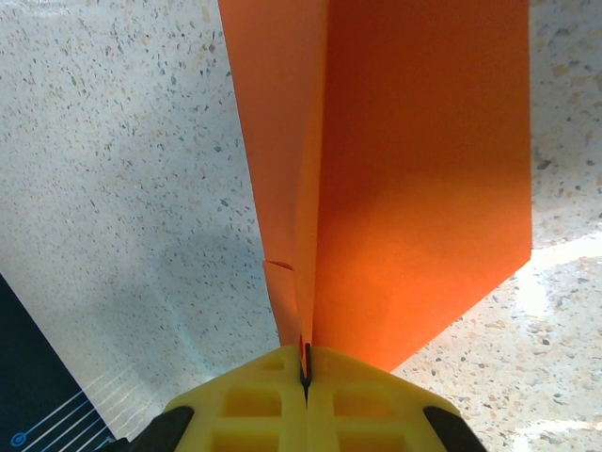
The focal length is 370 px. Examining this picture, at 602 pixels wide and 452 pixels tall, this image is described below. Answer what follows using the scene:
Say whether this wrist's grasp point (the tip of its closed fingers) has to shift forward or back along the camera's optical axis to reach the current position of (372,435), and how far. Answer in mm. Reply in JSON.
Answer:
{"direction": "back", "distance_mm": 36}

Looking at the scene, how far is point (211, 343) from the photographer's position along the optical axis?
0.815ft

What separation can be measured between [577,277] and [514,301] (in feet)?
0.064

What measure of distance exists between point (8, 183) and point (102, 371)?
24.3cm

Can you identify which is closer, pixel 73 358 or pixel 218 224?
pixel 218 224

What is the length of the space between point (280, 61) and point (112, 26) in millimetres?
98

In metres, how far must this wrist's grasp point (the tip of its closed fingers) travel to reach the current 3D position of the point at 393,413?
0.034

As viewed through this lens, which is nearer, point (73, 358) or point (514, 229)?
point (514, 229)

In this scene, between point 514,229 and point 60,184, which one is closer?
point 514,229

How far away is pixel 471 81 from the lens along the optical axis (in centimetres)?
9.4

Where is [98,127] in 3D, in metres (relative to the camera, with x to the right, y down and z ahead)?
(-0.118, -0.059, 0.211)

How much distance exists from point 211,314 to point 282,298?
7.2cm

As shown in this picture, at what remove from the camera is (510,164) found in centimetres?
9.9

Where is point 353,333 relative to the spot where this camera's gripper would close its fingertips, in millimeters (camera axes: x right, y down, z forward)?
(19, 7, 54)

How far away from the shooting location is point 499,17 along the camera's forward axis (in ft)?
0.287

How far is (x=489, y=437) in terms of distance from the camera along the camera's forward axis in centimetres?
14.8

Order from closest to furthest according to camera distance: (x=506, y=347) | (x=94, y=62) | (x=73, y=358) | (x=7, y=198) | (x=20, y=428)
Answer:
(x=506, y=347)
(x=94, y=62)
(x=7, y=198)
(x=73, y=358)
(x=20, y=428)

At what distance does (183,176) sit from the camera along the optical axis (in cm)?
18.6

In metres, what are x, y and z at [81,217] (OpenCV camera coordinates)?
(-0.169, -0.009, 0.280)

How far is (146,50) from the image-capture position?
0.162 metres

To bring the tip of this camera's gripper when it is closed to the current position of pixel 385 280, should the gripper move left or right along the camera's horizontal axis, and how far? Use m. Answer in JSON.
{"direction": "right", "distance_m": 0.028}

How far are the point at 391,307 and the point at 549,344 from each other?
51mm

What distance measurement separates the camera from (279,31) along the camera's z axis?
12.0 centimetres

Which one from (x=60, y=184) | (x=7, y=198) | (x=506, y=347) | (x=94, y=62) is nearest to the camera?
(x=506, y=347)

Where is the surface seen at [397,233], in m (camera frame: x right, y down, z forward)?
(0.032, 0.001, 0.122)

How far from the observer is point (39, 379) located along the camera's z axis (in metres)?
0.549

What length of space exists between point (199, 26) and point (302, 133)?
2.34 inches
